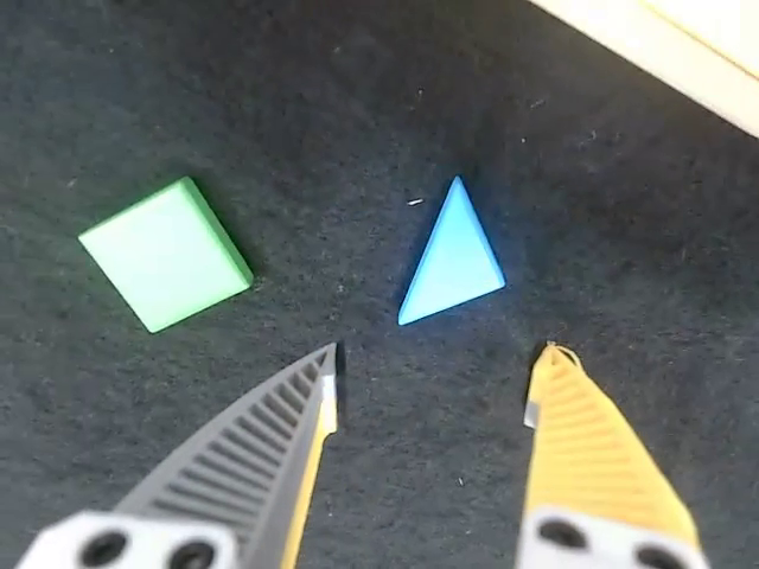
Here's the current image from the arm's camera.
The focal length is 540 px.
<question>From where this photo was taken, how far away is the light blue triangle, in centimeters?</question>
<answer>15.7 cm</answer>
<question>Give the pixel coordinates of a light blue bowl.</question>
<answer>not in this picture</answer>
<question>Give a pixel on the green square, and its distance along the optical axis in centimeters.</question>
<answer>(166, 254), 15.7 cm</answer>
